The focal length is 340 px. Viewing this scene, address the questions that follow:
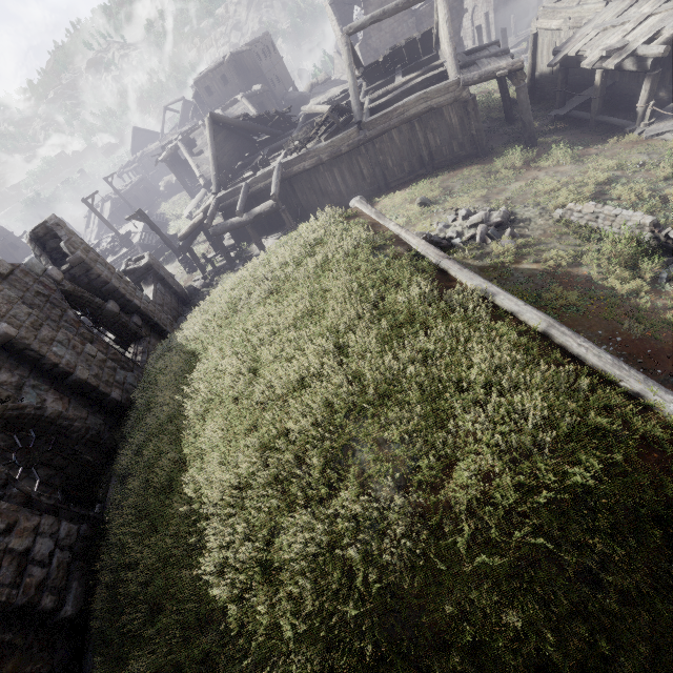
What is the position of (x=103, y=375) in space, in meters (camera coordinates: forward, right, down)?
(8.70, -6.02, 1.02)

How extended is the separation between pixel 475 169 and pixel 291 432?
51.4 feet

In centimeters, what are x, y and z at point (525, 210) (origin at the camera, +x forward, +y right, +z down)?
(1150, 645, -429)

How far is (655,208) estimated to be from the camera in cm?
971

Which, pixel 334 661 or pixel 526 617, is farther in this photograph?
pixel 334 661

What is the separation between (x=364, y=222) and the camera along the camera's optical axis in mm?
7621

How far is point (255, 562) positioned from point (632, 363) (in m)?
7.37

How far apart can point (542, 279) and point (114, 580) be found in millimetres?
10476

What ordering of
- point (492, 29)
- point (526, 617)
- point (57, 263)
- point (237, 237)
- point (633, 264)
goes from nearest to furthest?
1. point (526, 617)
2. point (633, 264)
3. point (57, 263)
4. point (237, 237)
5. point (492, 29)

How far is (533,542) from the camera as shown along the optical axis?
260cm

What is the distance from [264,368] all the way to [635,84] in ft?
69.9

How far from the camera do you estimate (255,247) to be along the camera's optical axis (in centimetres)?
2016

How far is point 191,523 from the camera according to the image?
407cm

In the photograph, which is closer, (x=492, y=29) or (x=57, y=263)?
(x=57, y=263)

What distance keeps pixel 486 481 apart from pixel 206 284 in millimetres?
19207

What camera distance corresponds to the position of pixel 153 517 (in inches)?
174

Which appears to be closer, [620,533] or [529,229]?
[620,533]

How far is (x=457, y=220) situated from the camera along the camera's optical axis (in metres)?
11.7

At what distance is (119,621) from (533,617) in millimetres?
4408

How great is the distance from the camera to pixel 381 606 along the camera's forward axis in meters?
3.00

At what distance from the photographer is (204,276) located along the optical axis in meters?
21.0

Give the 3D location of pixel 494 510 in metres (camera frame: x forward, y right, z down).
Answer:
(2.94, 1.38, 1.52)

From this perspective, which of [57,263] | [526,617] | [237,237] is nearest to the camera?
[526,617]
